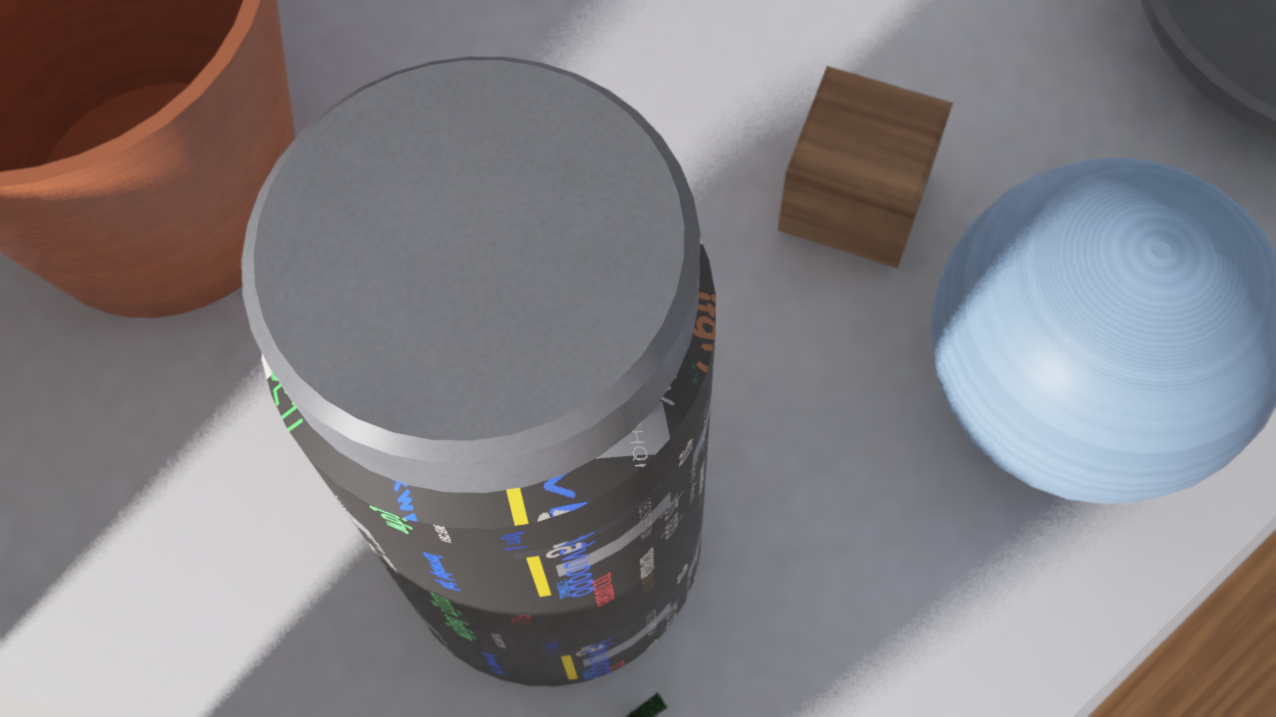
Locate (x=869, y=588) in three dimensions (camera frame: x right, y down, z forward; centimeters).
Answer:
(4.7, 4.7, 28.8)

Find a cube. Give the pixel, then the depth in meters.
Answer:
(861, 165), 0.295 meters

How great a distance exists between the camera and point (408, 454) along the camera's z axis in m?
0.16

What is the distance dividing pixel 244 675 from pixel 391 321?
144 mm

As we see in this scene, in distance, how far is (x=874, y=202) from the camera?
0.29 meters

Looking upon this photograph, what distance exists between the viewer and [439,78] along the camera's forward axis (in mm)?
181

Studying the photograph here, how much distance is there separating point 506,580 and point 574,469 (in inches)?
1.25

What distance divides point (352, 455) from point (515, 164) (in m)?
0.04

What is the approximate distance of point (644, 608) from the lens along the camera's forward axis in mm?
247

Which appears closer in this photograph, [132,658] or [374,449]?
[374,449]

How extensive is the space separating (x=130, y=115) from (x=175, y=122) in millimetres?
99

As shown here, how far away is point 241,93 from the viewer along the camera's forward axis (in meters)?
0.26

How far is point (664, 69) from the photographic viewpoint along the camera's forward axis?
1.117ft

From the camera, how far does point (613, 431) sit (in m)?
0.17

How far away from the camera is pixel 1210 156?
32.7 centimetres

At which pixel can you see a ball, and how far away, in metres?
(1110, 331), 0.242 metres

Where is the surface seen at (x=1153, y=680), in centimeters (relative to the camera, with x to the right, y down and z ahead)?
(39.4, 24.6, 107.6)

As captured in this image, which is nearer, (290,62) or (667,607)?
(667,607)

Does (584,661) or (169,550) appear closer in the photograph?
(584,661)
